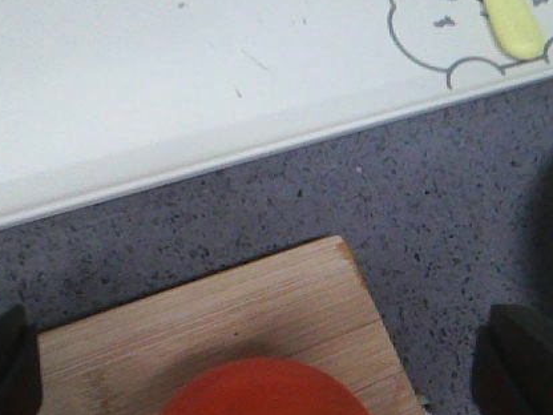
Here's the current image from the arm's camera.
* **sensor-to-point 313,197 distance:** 26.1 cm.
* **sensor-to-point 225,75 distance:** 26.9 cm.
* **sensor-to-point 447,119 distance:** 29.1 cm.
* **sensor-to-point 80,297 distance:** 22.6 cm.
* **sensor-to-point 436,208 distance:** 27.3 cm.
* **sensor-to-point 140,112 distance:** 25.4 cm.
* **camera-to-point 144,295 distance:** 23.1 cm.
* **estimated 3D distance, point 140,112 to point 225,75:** 4.0 cm.
